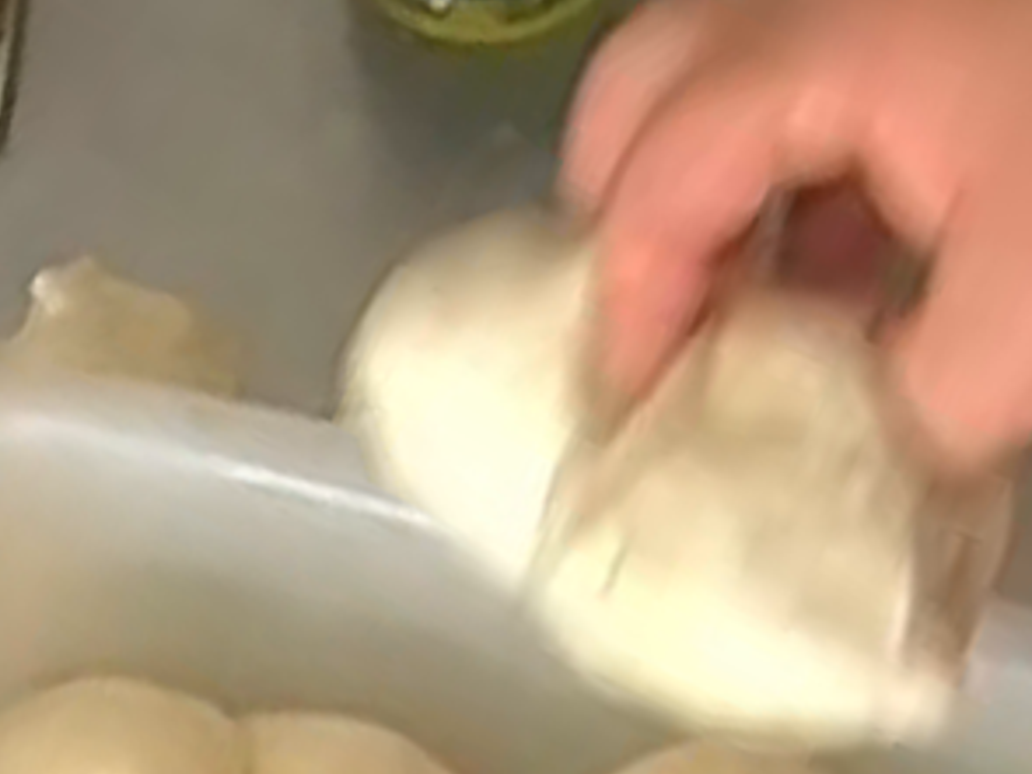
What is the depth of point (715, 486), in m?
0.365
